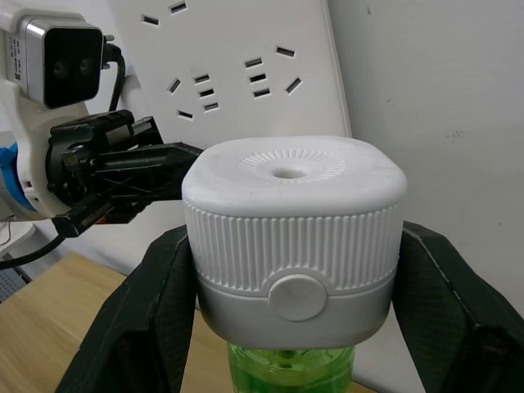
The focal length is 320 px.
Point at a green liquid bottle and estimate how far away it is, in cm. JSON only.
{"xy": [286, 372], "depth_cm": 8.8}
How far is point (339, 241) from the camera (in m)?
0.069
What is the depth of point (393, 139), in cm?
16.4
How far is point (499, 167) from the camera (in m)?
0.145
